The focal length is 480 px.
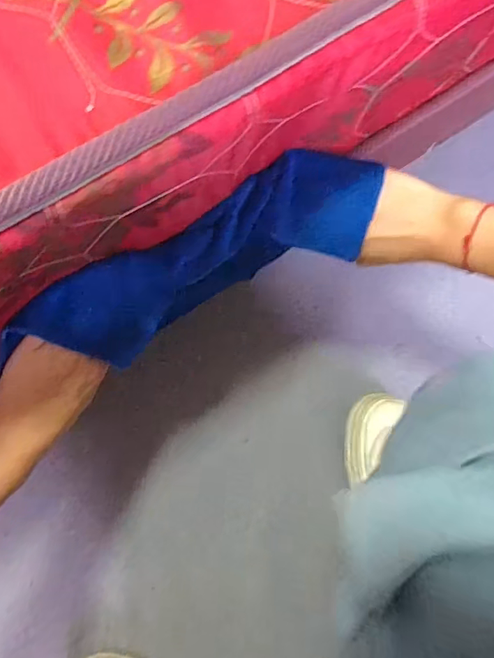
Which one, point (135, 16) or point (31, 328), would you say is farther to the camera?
point (31, 328)

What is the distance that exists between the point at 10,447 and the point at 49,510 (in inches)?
10.69

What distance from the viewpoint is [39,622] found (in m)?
0.581

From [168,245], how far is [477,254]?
0.238 meters

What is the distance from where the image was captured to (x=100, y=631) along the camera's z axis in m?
0.584

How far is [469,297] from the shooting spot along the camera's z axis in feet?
2.266

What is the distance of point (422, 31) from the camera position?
0.304m

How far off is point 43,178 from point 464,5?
299 millimetres

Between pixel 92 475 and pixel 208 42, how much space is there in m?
0.512

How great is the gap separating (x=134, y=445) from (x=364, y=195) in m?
0.403

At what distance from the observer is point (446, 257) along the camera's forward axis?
40.4 cm

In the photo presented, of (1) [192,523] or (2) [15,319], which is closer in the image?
(2) [15,319]

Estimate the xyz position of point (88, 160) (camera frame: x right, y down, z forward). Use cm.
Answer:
(-8.4, -9.0, 23.6)

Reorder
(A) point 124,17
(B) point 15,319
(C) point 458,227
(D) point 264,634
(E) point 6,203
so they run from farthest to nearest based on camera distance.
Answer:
(D) point 264,634
(C) point 458,227
(B) point 15,319
(A) point 124,17
(E) point 6,203

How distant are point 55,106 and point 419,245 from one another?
30.2 centimetres

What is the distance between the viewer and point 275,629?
1.991 ft

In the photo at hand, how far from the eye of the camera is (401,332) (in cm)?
69.1

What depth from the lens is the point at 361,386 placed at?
67.7cm

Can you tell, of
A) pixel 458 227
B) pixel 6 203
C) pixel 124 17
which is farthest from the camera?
pixel 458 227

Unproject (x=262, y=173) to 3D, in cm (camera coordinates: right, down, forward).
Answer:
(1.2, -13.5, 39.6)

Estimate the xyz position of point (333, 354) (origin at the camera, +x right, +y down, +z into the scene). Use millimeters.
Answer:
(111, 26, 674)

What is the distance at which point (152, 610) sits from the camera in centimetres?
59.1

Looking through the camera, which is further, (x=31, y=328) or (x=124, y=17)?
(x=31, y=328)
